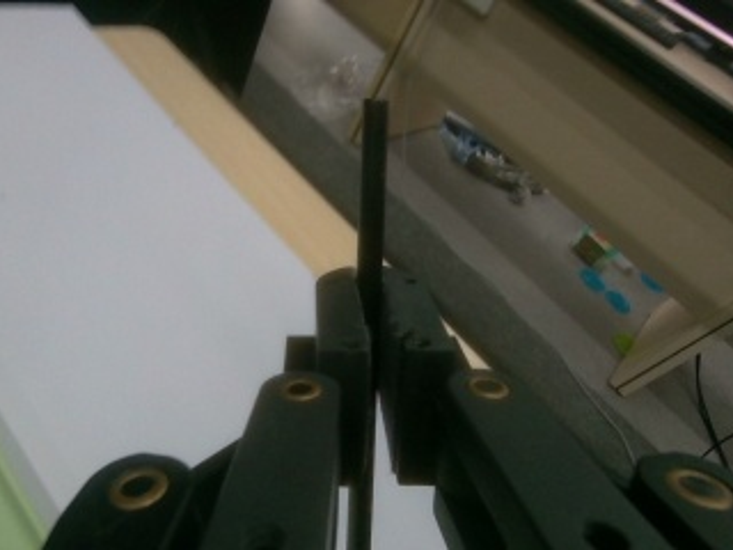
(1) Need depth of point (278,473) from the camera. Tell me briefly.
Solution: It's roughly 5.5 centimetres from the lens.
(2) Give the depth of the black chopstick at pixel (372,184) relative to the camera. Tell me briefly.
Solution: Its depth is about 9.9 centimetres.
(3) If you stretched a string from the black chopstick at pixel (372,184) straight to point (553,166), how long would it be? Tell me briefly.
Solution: 134.9 centimetres or so.
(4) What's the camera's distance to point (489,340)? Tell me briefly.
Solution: I'd estimate 132.5 centimetres.
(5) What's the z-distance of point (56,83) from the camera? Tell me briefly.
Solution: 39.4 centimetres.
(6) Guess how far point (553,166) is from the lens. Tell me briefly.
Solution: It's roughly 133.4 centimetres from the lens.
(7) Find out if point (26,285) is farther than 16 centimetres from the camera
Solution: yes
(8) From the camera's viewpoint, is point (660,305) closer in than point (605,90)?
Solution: no
